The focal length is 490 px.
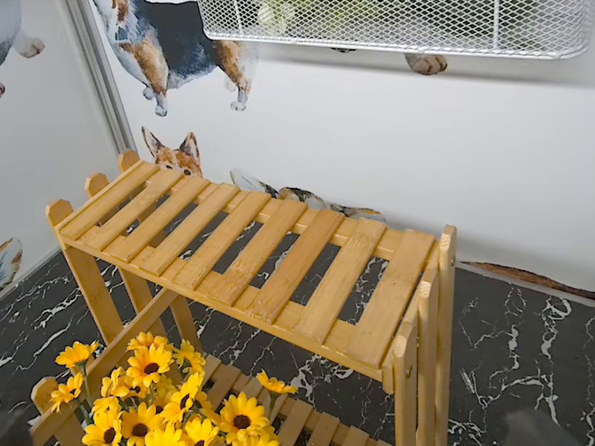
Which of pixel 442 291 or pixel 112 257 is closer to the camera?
pixel 442 291

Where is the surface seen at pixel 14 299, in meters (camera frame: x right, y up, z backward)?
(-0.440, -0.109, -0.753)

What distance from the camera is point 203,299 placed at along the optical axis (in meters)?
0.317

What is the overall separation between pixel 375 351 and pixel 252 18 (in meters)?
0.385

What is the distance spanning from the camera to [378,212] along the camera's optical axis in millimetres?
756

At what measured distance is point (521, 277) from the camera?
0.690 meters

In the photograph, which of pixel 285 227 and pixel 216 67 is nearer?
pixel 285 227

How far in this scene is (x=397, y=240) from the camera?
32.7 centimetres

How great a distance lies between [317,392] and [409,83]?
1.189ft

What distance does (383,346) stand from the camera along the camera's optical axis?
0.871 feet

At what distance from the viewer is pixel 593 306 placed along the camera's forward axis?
0.620 m

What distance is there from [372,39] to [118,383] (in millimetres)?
362

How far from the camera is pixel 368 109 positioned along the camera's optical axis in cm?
66.1

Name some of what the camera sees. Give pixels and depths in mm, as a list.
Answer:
- shelves [249,259]: 329 mm

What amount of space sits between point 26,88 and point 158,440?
65.5 centimetres

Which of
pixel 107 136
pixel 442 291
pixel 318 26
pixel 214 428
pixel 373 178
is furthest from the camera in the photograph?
pixel 107 136

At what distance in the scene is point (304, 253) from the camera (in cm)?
32.6

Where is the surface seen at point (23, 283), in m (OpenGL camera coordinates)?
(-0.441, -0.089, -0.776)
